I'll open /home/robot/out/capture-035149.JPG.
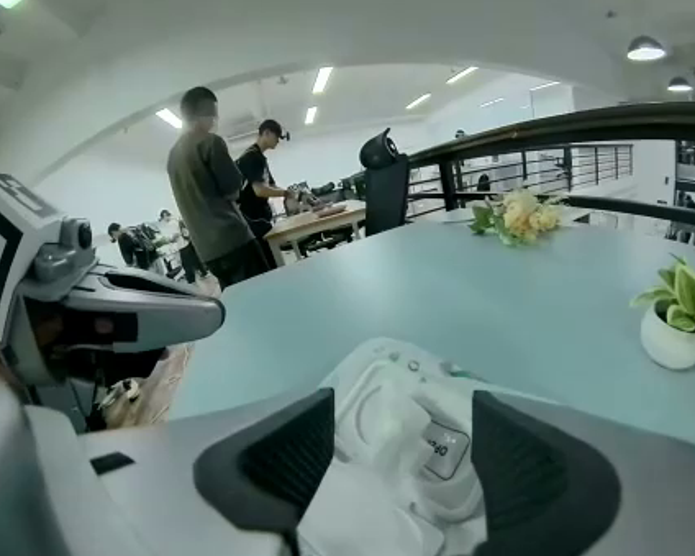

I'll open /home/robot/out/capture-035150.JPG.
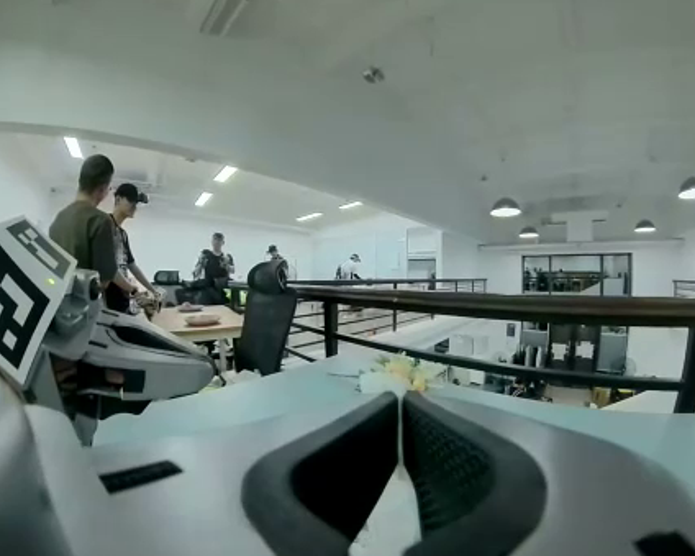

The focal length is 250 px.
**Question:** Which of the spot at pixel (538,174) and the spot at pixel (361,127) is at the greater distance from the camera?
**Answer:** The more distant is the spot at pixel (538,174).

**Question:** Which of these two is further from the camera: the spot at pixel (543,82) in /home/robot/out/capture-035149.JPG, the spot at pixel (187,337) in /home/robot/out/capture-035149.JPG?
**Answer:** The spot at pixel (543,82) in /home/robot/out/capture-035149.JPG lies farther out.

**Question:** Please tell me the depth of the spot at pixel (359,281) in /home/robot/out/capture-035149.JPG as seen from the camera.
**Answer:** Its depth is about 0.444 m.

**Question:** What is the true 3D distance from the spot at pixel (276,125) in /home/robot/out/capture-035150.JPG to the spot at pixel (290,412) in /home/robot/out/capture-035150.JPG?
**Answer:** Somewhere around 2.739 m.

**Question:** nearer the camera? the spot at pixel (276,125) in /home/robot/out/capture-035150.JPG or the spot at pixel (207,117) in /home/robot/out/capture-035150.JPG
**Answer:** The spot at pixel (207,117) in /home/robot/out/capture-035150.JPG, by the look of it.

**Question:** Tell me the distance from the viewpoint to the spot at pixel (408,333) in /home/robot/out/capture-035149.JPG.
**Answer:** Roughly 0.265 m.

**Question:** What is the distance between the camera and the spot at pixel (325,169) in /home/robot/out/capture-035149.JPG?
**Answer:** Roughly 5.572 m from the viewpoint.

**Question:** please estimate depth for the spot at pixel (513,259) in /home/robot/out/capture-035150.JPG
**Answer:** Roughly 5.157 m from the viewpoint.

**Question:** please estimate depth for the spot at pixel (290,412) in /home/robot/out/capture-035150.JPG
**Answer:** 0.545 m, roughly.

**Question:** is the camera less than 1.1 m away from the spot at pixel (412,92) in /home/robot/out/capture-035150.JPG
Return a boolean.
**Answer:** false

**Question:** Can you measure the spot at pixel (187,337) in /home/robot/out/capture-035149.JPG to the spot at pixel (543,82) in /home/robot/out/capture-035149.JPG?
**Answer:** Roughly 6.169 m.

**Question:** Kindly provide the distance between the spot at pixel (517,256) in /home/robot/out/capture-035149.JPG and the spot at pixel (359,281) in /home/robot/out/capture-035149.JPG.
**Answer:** Around 0.278 m.

